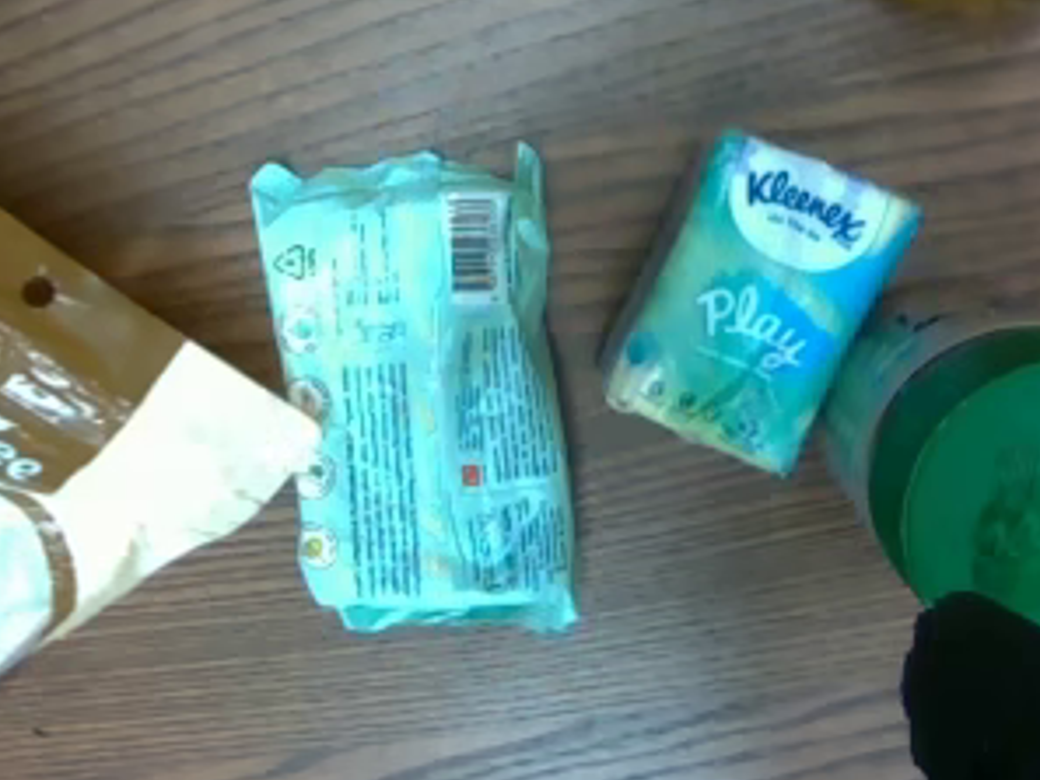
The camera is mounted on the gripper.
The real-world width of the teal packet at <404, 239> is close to 65 millimetres.
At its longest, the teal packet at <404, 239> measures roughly 122 millimetres.
